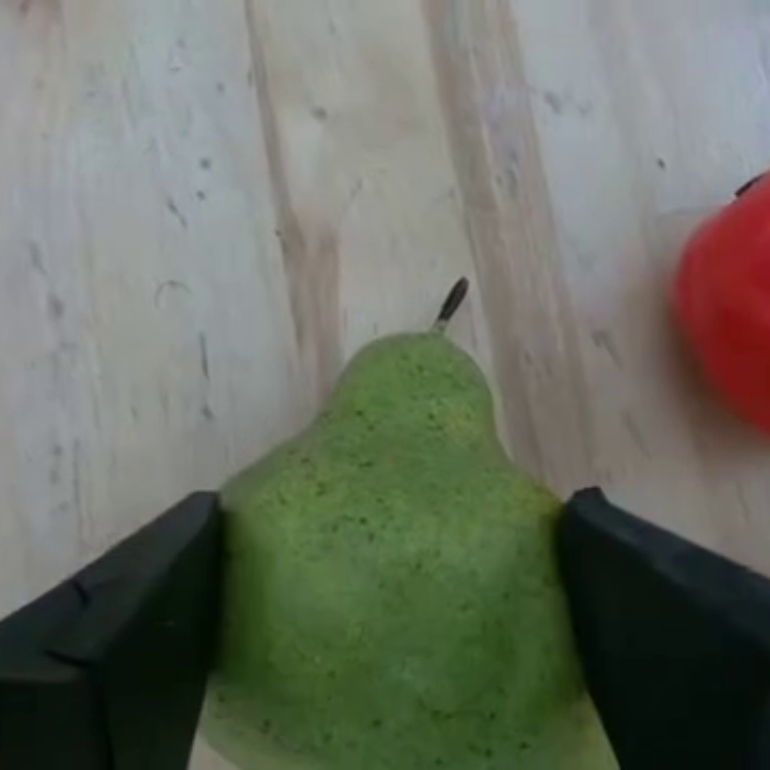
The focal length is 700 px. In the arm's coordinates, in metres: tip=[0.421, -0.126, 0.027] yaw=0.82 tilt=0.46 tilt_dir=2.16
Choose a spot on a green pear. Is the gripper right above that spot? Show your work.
Green pear: pixel (403, 561)
Going straight down, the gripper lands at: (380, 513)
Offset right in the picture ~ -0.001 m
Offset up in the picture ~ -0.005 m
Picture right, in the arm's axes = (cos(yaw), sin(yaw)) = (cos(0.82), sin(0.82)) = (0.682, 0.731)
Picture up, in the arm's axes = (-sin(yaw), cos(yaw)) = (-0.731, 0.682)
Move = offset right * picture right + offset up * picture up = -0.001 * (0.682, 0.731) + (-0.005) * (-0.731, 0.682) = (0.003, -0.004) m
Goal = tip + move = (0.421, -0.126) + (0.003, -0.004) = (0.424, -0.130) m
Length of the move = sqrt(0.003**2 + (-0.004)**2) = 0.005 m
Lined up (within 0.02 m)? 0.005 < 0.02, so yes
